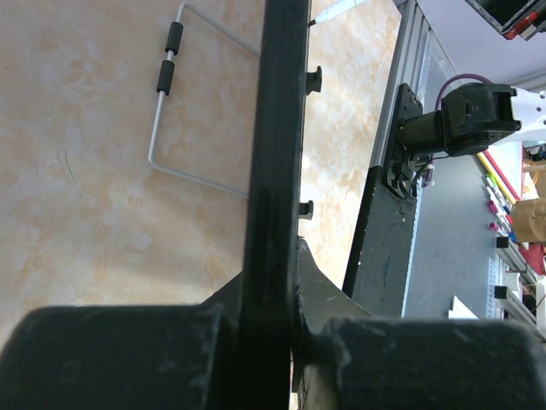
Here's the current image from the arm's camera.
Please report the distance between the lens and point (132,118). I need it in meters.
0.258 meters.

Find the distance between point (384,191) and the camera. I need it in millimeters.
490 millimeters.

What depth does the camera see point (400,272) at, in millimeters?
493 millimeters.

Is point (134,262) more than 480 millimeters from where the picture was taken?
Nope.

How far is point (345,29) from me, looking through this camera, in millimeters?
471 millimeters.

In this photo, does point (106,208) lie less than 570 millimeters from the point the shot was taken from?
Yep.

